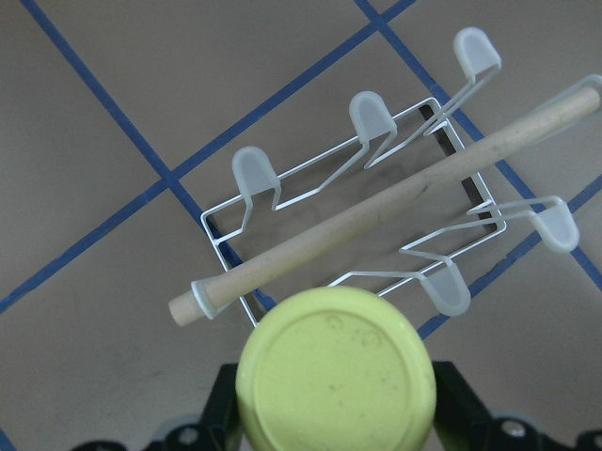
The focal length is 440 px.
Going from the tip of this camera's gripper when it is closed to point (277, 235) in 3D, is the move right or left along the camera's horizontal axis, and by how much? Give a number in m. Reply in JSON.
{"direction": "left", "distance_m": 0.033}

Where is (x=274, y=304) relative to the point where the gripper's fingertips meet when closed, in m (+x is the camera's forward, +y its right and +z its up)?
(0.205, -0.036, -0.009)

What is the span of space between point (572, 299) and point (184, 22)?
16.36 inches

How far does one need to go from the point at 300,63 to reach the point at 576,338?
0.34m

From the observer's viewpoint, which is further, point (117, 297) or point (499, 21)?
point (499, 21)

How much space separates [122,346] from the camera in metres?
0.36

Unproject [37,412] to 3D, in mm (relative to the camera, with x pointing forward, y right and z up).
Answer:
(354, -217, -152)

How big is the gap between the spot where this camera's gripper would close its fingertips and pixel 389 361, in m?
0.04

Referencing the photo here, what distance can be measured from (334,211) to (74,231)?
218mm

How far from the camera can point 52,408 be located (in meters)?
0.35

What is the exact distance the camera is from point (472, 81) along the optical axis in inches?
9.04

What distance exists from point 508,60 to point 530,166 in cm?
9.8

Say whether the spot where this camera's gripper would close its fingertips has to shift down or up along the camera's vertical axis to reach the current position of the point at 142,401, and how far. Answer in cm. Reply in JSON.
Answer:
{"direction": "down", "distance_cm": 8.7}

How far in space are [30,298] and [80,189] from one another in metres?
0.10

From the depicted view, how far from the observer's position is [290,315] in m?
0.14

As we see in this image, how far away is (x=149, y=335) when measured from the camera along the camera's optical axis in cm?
36.2

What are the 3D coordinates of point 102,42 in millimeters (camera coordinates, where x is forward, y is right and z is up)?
(378, -173, 159)

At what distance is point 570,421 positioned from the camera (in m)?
0.37

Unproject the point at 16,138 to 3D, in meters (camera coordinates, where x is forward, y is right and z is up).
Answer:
(0.369, -0.243, 0.074)

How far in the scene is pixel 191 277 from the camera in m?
0.37

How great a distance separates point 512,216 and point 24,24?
456mm

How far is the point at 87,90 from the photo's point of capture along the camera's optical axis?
37.4 cm

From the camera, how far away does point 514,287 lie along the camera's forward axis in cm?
37.8

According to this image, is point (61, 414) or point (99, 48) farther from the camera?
point (99, 48)
